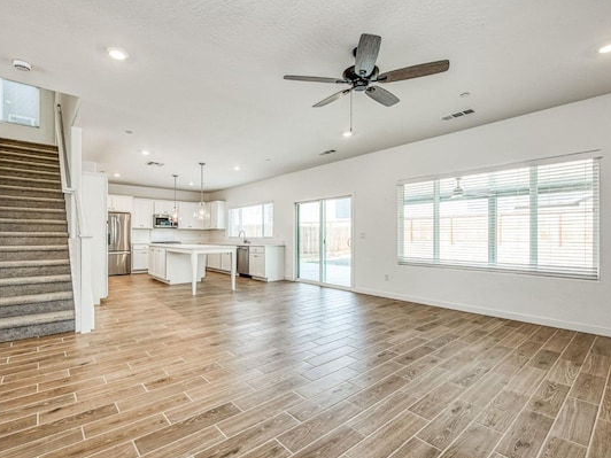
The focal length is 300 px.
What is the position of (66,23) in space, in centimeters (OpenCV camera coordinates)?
(-183, -157, 219)

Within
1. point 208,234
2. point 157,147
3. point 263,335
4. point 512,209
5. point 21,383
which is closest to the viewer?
point 21,383

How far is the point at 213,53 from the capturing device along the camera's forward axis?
2621mm

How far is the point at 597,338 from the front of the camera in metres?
3.67

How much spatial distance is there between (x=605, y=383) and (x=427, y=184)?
11.1 feet

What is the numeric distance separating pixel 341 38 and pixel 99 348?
3.64m

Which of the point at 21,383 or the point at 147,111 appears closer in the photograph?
the point at 21,383

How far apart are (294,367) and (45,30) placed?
3.41 m

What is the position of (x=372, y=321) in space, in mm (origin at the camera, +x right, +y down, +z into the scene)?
(870, 1240, 4073)

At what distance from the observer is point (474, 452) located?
66.5 inches

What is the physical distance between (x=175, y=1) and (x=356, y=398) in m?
3.04

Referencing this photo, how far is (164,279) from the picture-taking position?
6676mm

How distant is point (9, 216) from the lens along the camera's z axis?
4074mm

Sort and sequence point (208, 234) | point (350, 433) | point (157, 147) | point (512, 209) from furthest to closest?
point (208, 234) > point (157, 147) > point (512, 209) > point (350, 433)

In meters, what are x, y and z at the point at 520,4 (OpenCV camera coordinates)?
(1.47, -1.55, 2.23)

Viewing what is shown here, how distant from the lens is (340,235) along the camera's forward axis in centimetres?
671

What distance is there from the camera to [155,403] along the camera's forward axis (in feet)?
6.48

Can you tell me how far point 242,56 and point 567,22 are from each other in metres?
2.53

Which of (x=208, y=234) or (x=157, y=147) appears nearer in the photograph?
(x=157, y=147)

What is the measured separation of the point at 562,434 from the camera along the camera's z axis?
190 centimetres

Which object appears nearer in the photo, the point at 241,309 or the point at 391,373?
the point at 391,373

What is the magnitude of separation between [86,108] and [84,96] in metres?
0.36

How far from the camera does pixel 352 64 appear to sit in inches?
113
